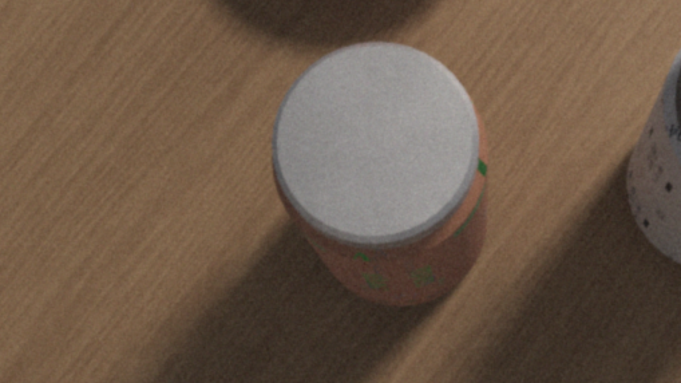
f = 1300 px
**Question:** Is it pixel (126, 376) or pixel (656, 137) that's closer to the camera?
**Answer:** Pixel (656, 137)

**Question:** Is it pixel (344, 34) or pixel (428, 276) that's closer to the camera?
**Answer:** Pixel (428, 276)

**Question:** Is it pixel (411, 379) or pixel (332, 77) that's closer to the camera?
**Answer:** Pixel (332, 77)

